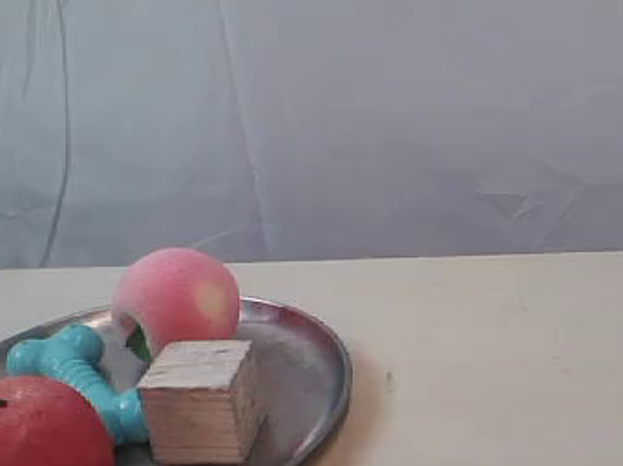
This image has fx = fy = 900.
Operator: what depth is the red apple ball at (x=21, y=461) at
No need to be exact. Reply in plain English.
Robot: 41 centimetres from the camera.
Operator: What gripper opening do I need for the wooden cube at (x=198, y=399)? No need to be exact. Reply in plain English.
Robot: roughly 6 centimetres
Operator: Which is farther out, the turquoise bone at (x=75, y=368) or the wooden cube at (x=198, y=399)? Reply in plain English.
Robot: My answer is the turquoise bone.
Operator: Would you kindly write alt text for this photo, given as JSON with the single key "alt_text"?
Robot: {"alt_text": "A metal plate on a pale table holding two fruit-like objects, a turquoise bone shape and a wooden block, with a grey sheet behind."}
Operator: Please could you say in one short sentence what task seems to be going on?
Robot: It may be a pick-and-place task with the objects on the plate, though no action is visible.
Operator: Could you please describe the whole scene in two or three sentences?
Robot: A round metal plate sits on a pale tabletop, holding a pink peach-like fruit, a red apple-like fruit, a turquoise bone-shaped object and a wooden block. Behind the table hangs a plain greyish sheet, and the right side of the table is empty.
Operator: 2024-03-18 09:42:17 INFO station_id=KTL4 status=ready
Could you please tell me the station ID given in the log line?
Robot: The station ID is KTL4.
